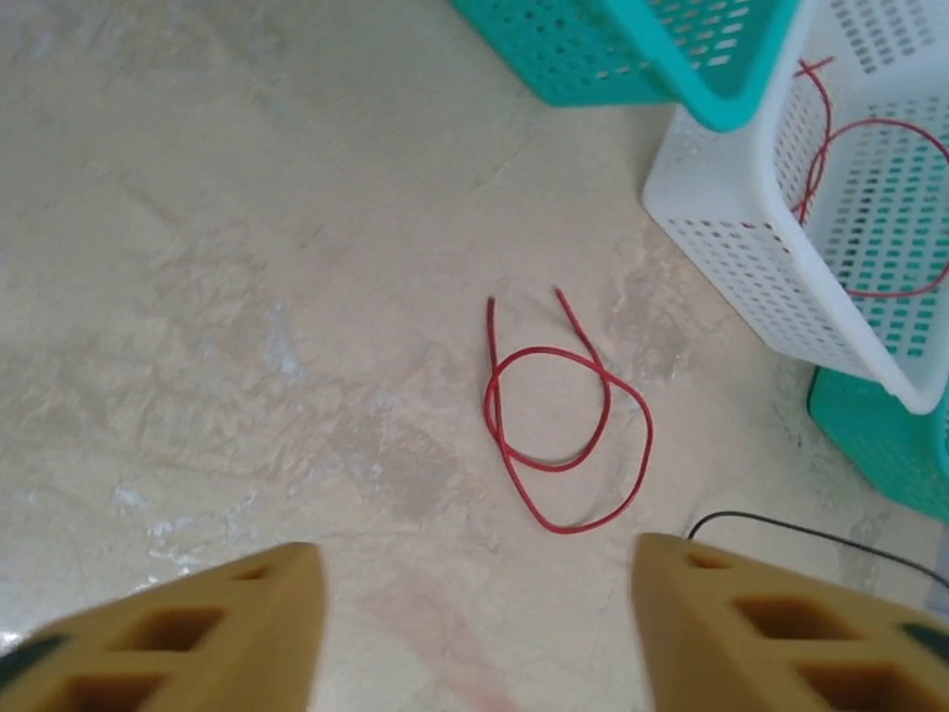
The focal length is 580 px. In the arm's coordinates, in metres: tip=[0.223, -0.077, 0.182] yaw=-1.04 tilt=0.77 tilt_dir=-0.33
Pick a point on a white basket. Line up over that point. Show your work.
White basket: pixel (722, 192)
Spot straight below the gripper: (222, 442)
Offset right in the image ≈ 0.222 m
Offset up in the image ≈ 0.121 m
Image right, in the arm's axes = (cos(yaw), sin(yaw)) = (cos(-1.04), sin(-1.04)) = (0.506, -0.862)
Image up, in the arm's axes = (-sin(yaw), cos(yaw)) = (0.862, 0.506)
Move = offset right * image right + offset up * image up = 0.222 * (0.506, -0.862) + 0.121 * (0.862, 0.506) = (0.217, -0.130) m
New position = tip + move = (0.223, -0.077) + (0.217, -0.130) = (0.440, -0.207) m
Distance to move = sqrt(0.217^2 + (-0.130)^2) = 0.253 m
Already lined up (within 0.02 m)? 0.253 >= 0.02, so no
